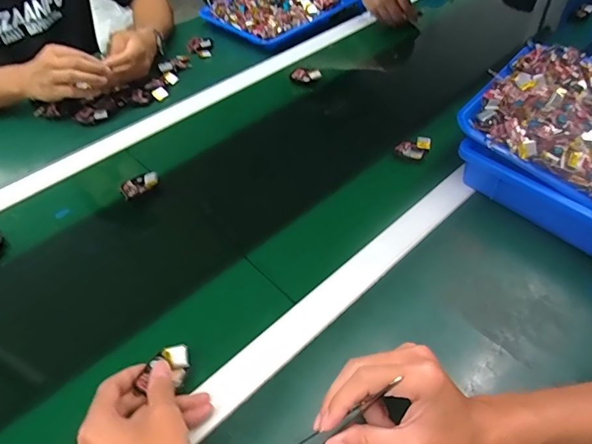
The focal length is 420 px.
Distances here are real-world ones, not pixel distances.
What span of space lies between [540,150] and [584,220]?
90mm

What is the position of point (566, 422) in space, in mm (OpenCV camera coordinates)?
(212, 157, 313)

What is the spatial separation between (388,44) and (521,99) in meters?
0.495

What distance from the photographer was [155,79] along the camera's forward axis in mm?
781

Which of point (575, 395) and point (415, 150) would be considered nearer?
point (575, 395)

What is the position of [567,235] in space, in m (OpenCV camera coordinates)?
(0.316, 0.015, 0.464)

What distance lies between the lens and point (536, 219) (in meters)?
0.483

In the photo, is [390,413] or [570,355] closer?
[390,413]

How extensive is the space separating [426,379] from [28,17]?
101.0 centimetres

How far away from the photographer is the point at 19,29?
0.887 m

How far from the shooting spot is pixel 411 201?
63.0 centimetres

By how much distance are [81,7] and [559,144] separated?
989mm

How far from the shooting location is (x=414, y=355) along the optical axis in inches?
12.53

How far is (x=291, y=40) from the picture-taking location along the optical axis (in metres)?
0.869

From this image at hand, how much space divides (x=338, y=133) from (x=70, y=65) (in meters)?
0.518

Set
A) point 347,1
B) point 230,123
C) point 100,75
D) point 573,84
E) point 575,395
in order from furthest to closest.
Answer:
point 347,1
point 230,123
point 100,75
point 573,84
point 575,395

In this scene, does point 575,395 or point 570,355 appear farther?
point 570,355

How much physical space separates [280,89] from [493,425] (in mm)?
649

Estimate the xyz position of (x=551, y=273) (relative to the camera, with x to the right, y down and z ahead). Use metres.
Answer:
(0.293, 0.058, 0.459)

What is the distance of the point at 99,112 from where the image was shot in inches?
27.88

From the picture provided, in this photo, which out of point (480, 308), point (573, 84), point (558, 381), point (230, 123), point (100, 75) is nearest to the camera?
point (558, 381)

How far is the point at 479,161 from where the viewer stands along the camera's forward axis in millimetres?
496

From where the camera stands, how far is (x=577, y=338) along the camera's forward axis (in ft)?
1.345
